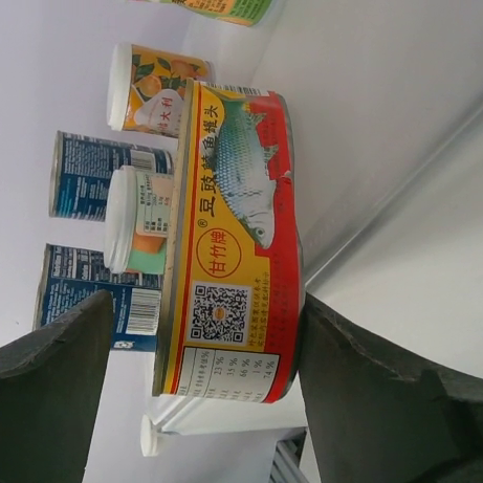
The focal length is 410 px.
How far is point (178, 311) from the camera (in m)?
0.121
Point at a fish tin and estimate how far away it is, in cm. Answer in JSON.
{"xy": [232, 293], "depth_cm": 12.2}
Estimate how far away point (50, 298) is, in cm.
29.9
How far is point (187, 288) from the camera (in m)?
0.122
